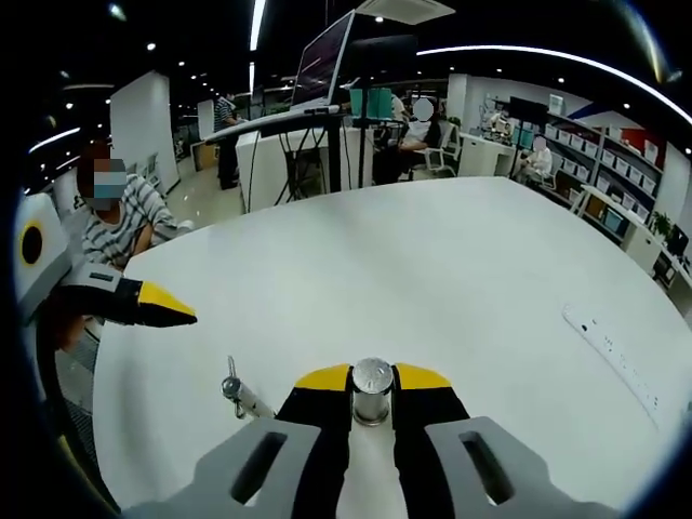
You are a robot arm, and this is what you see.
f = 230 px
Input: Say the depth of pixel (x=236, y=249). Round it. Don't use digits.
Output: thirty centimetres
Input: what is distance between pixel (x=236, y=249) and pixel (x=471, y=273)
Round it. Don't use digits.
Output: thirty-two centimetres
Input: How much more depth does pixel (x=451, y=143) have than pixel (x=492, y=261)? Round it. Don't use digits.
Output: two hundred sixty-five centimetres
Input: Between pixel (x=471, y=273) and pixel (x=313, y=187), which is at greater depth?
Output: pixel (x=313, y=187)
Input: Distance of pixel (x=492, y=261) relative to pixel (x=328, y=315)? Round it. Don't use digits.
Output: twenty-four centimetres
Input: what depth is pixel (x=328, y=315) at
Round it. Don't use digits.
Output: twenty-one centimetres
